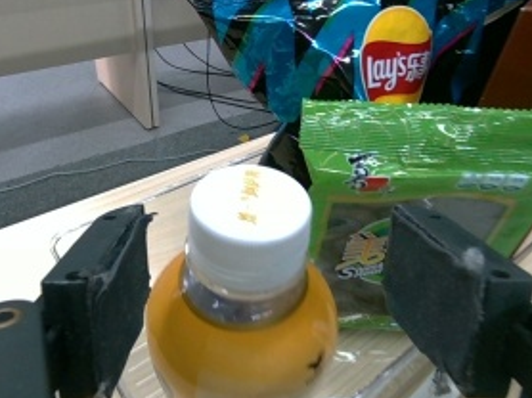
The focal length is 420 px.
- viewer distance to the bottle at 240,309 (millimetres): 103
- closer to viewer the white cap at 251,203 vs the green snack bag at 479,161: white cap
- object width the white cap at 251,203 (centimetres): 2.8
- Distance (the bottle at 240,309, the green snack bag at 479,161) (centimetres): 13.4
